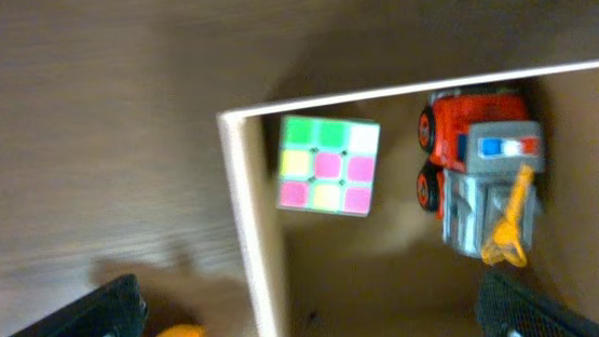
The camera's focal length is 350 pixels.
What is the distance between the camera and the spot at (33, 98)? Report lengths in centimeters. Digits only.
28.3
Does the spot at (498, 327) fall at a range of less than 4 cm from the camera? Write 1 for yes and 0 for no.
0
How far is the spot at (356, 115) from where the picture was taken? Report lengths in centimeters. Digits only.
26.1
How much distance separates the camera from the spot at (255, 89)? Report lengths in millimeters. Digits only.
266
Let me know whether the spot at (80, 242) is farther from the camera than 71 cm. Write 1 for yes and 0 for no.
0
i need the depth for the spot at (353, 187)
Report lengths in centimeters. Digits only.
21.3
